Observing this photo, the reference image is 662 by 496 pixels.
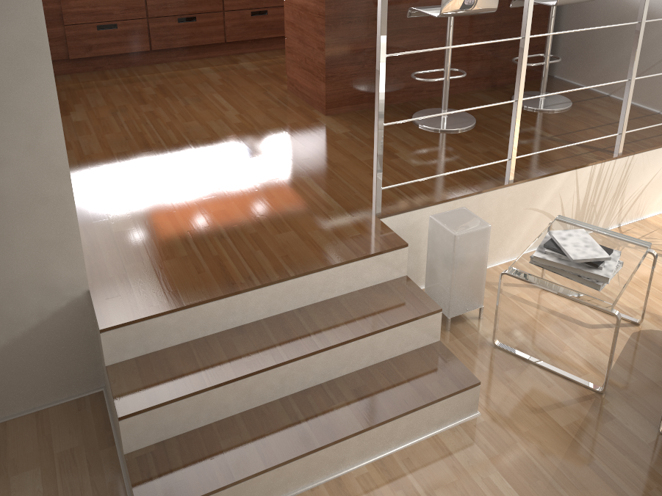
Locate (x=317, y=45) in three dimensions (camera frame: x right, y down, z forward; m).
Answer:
(-0.09, -1.24, 3.83)

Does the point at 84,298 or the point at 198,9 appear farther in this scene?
the point at 198,9

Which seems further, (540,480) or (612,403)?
(612,403)

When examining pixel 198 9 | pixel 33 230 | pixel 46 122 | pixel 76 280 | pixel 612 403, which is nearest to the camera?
pixel 46 122

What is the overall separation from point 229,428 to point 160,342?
0.38m

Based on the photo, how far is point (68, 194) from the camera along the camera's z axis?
218cm

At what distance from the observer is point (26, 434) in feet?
7.98

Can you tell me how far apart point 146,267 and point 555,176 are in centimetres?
204

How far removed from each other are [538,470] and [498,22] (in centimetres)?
300

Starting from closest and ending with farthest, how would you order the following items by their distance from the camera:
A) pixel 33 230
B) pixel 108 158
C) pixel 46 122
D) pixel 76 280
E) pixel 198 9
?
pixel 46 122 → pixel 33 230 → pixel 76 280 → pixel 108 158 → pixel 198 9

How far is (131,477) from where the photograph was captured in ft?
6.87

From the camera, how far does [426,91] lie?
4223mm

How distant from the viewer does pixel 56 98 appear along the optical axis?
2.00m

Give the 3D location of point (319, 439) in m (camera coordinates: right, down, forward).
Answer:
(-0.04, 0.61, 2.22)

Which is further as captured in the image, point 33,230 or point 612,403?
point 612,403

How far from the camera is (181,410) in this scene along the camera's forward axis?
219cm

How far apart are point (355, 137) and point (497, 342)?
56.1 inches

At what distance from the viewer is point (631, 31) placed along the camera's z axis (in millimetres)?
3996

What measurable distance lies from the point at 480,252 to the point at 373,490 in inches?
41.2

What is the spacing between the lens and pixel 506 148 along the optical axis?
3508 millimetres

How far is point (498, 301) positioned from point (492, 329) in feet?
0.81

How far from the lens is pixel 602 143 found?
3569 mm

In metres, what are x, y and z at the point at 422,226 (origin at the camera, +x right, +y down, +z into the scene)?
(0.42, -0.10, 2.99)
